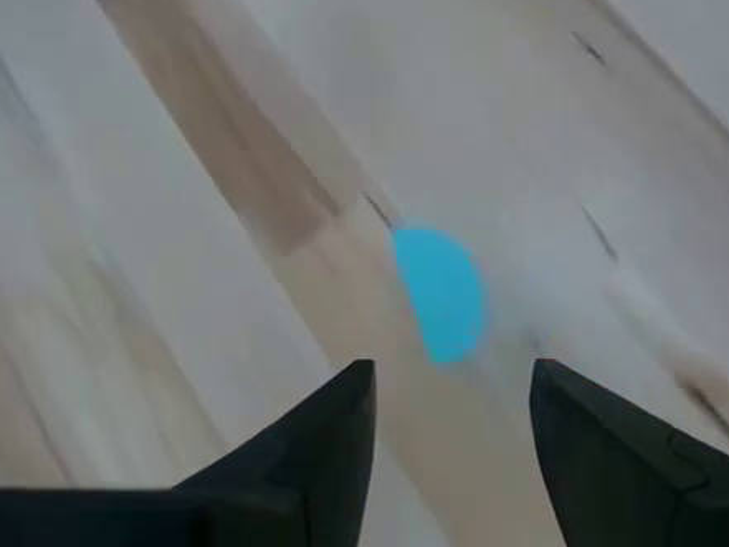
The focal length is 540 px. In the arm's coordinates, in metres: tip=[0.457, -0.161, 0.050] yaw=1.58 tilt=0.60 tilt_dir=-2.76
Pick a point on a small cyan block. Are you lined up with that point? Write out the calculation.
Small cyan block: at (442, 293)
Spot straight below the gripper: (481, 389)
Error right in the image ≈ -0.012 m
Error up in the image ≈ 0.029 m
Image right, in the arm's axes = (cos(yaw), sin(yaw)) = (cos(1.58), sin(1.58)) = (-0.009, 1.000)
Image up, in the arm's axes = (-sin(yaw), cos(yaw)) = (-1.000, -0.009)
Move = error right × image right + error up × image up = -0.012 × (-0.009, 1.000) + 0.029 × (-1.000, -0.009) = (-0.029, -0.012) m
New position = tip + move = (0.457, -0.161) + (-0.029, -0.012) = (0.428, -0.173) m
Distance to move = √((-0.029)² + (-0.012)²) = 0.031 m
Lined up (within 0.02 m)? 0.031 ≥ 0.02, so no
